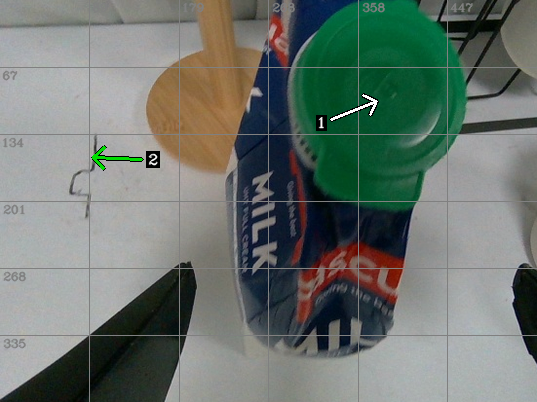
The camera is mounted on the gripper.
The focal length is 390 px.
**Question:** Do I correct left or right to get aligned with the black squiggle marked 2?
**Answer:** left

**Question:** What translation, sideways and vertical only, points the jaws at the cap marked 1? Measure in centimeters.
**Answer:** 0.1 centimeters right / 5.0 centimeters up

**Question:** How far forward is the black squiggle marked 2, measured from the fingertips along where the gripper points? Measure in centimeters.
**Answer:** approximately 18.4 centimeters

